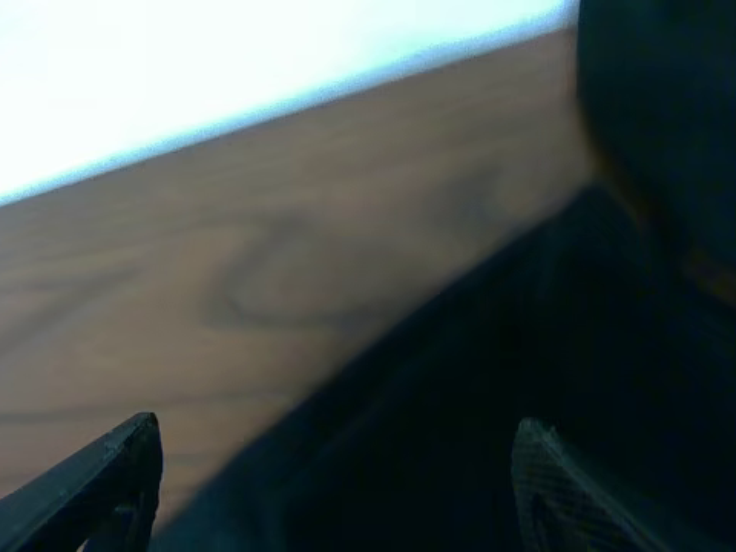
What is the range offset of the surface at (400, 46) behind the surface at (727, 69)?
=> Approximately 1.8 inches.
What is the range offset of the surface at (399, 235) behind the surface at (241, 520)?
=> Approximately 1.4 inches.
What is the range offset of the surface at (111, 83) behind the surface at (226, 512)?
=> Approximately 1.7 inches.
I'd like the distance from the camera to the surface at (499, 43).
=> Approximately 8.4 inches.
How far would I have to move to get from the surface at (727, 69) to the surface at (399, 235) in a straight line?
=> Approximately 4.5 inches.
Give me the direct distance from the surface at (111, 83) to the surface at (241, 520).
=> Approximately 6.8 inches.
